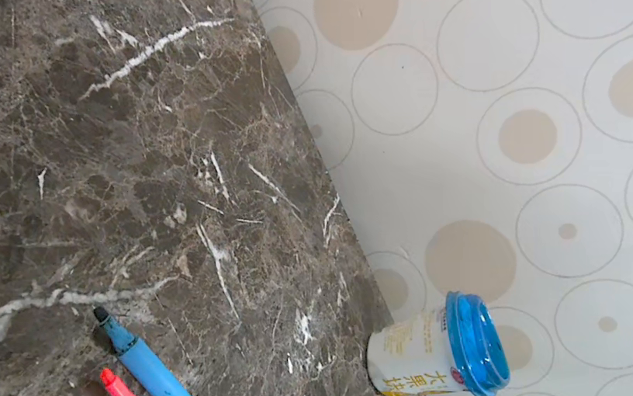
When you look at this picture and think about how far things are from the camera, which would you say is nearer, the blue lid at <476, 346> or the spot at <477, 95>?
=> the blue lid at <476, 346>
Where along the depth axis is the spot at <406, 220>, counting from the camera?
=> 0.705 metres
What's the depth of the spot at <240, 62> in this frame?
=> 0.529 metres
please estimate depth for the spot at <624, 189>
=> 0.626 metres
